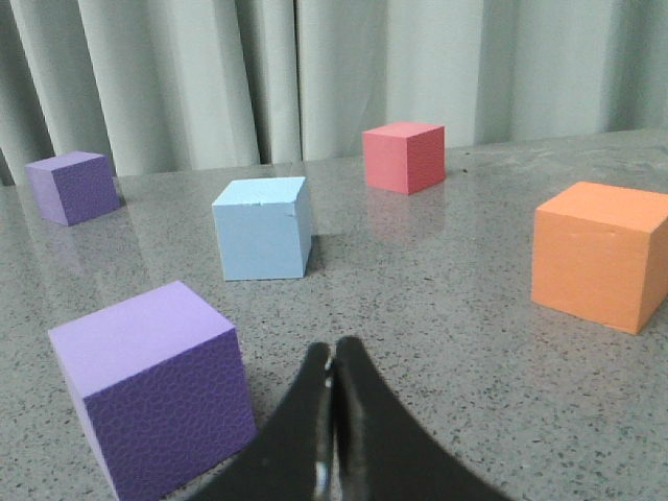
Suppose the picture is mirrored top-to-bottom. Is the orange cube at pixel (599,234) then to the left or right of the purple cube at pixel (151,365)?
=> right
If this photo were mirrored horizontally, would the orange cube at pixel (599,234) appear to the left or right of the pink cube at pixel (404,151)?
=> left
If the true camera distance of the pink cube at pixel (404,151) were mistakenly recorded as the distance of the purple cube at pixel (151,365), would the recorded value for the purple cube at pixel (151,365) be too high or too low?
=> too high
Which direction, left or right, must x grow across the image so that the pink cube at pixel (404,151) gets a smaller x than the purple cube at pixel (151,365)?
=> left
